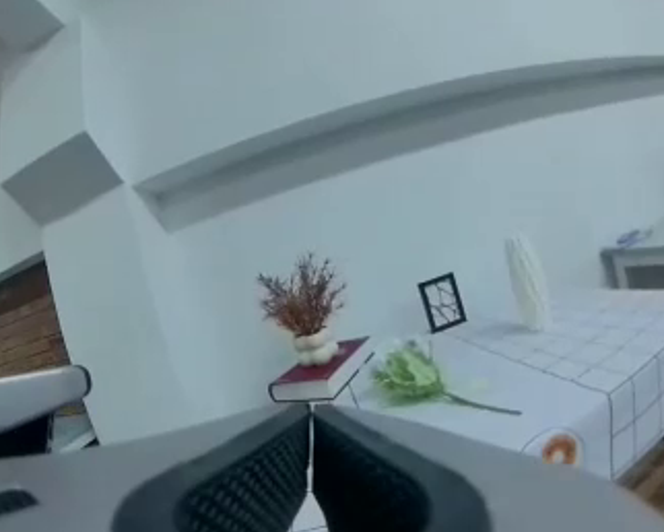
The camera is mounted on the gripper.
**Question:** closer to camera: the white vase seen at (528, 277) or the spot at (254, 297)?
**Answer:** white vase seen at (528, 277)

**Question:** How far is the spot at (485, 31) away from the white vase seen at (528, 277) (cm)? Just the number.
**Answer:** 92.1

**Question:** How far back from the lens is the spot at (485, 31) (cm)? Just the number.
**Answer:** 89.3

